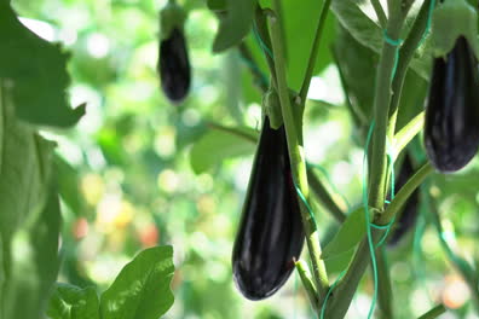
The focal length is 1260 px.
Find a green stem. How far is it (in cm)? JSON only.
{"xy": [296, 156], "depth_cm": 118.8}
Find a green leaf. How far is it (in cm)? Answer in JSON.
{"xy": [357, 70], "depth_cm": 155.0}
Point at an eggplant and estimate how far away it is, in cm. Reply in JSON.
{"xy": [269, 221], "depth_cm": 119.0}
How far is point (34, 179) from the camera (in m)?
1.14
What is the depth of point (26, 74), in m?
1.03
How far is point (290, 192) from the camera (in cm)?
120.5
